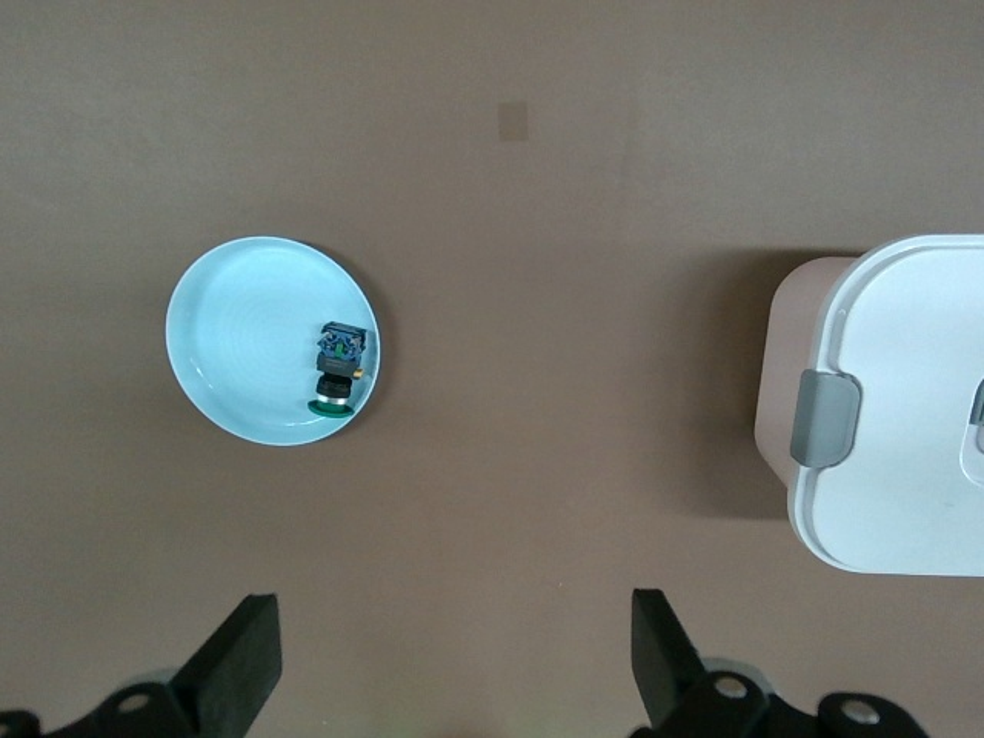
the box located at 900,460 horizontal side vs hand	right
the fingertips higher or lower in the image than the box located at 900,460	lower
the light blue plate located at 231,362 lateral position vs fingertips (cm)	23.0 to the left
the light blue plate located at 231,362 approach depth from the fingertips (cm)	37.6
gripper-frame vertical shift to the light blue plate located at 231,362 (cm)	4.2 up
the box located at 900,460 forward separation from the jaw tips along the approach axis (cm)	23.2
